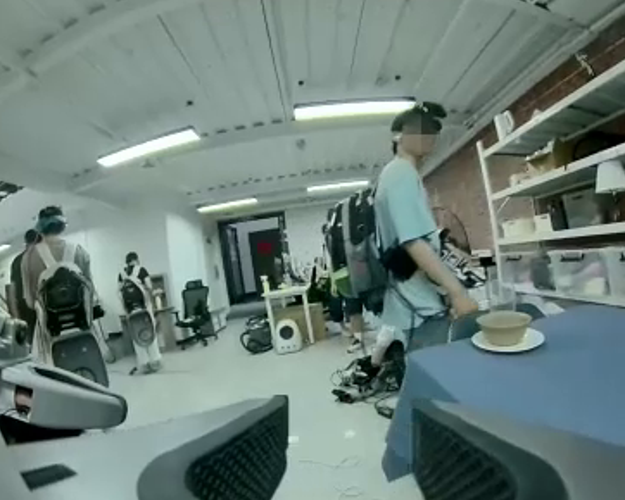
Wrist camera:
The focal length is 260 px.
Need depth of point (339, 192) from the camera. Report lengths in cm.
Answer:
approx. 523.3 cm
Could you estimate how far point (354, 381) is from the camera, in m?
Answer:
approx. 1.831 m
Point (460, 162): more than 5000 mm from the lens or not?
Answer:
no
